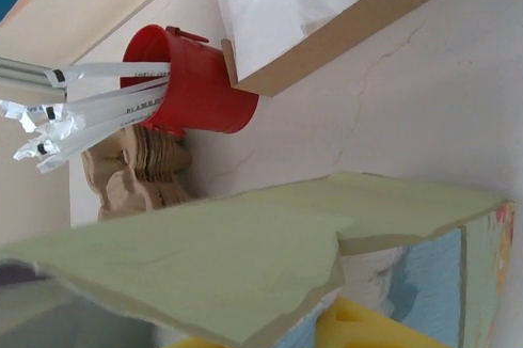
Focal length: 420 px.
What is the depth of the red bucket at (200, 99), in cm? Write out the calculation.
Actual size ≈ 10.4 cm
Edges: (179, 133), (199, 36)
Size in pixels = √((199 − 179)² + (133 − 36)²) = 99 px
Depth = focal length × actual size / size in pixels = 420 × 10.4 / 99 = 44.1 cm
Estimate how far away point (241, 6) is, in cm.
43.4
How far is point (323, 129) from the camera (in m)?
0.412
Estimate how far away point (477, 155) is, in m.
0.320
